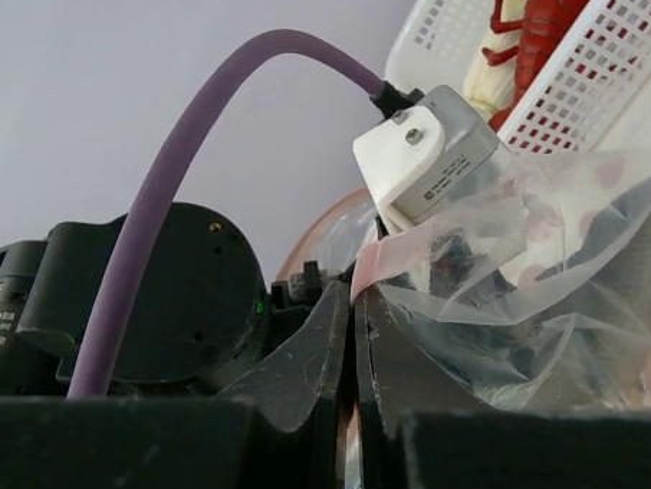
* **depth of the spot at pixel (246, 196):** 31.0 inches
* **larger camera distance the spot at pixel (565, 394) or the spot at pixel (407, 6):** the spot at pixel (407, 6)
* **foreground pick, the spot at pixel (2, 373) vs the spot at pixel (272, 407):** the spot at pixel (272, 407)
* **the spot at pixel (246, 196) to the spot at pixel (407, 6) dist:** 14.2 inches
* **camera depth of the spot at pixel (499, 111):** 19.8 inches
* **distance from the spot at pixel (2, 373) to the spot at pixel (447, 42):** 19.6 inches
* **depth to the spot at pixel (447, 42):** 22.3 inches
